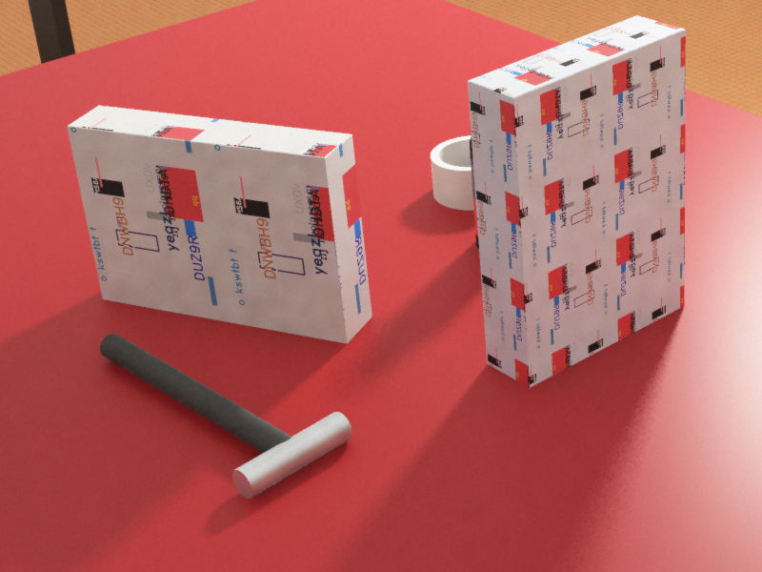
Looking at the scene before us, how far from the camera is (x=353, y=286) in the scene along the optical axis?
4.782 feet

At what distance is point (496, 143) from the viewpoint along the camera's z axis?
1.273m

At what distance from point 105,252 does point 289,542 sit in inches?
18.37

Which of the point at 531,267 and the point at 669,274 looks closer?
the point at 531,267

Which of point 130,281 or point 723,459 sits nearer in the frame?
point 723,459

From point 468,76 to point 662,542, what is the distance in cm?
99.9

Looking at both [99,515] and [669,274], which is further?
[669,274]

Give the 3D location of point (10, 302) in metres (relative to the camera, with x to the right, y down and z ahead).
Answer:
(-0.387, 0.017, 1.600)

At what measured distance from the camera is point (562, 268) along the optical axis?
1339 mm

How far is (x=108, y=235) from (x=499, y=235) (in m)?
0.436

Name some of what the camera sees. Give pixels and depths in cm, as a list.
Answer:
- box (225, 219): 145.7 cm

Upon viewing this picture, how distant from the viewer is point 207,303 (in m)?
1.521

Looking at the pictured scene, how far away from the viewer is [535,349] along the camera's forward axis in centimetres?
135.4

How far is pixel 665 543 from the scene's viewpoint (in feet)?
3.816

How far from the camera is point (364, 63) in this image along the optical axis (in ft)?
6.946

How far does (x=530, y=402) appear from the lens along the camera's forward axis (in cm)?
134.7

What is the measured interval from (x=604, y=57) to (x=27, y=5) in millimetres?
4484

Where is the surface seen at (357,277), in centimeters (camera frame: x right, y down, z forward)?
(-2.2, -0.8, 146.2)
